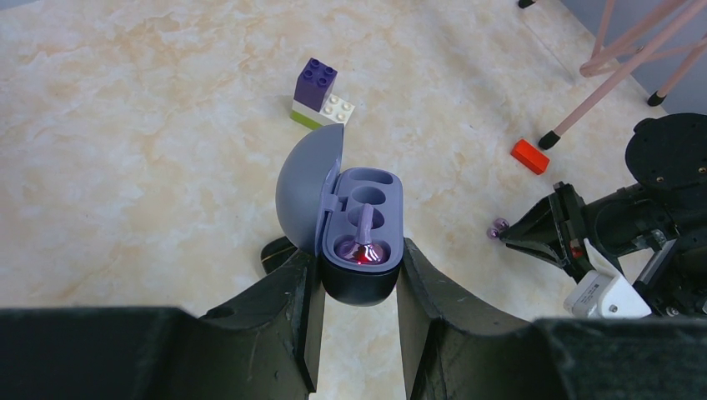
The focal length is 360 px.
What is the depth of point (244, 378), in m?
0.057
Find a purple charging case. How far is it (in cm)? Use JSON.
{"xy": [323, 196], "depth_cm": 11.8}
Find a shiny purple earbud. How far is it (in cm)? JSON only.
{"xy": [357, 249], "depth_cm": 11.5}
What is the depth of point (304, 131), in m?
0.432
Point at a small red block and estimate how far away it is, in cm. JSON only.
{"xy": [523, 152], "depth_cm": 49.8}
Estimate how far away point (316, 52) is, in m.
0.477
